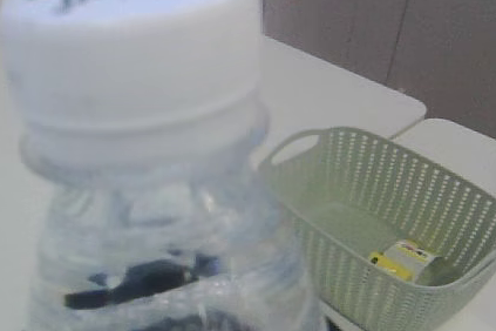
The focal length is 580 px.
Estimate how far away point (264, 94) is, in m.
0.844
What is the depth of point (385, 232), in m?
0.610
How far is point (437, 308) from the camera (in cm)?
45.8
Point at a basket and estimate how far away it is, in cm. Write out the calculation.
Location: (357, 193)
Endpoints: (268, 156), (474, 293)
Size in the image = sqrt((474 - 268)**2 + (293 - 156)**2) = 247 px
True size ~ 25.2 cm
Distance from the camera = focal length * true size / size in the image = 580 * 25.2 / 247 = 59.2 cm
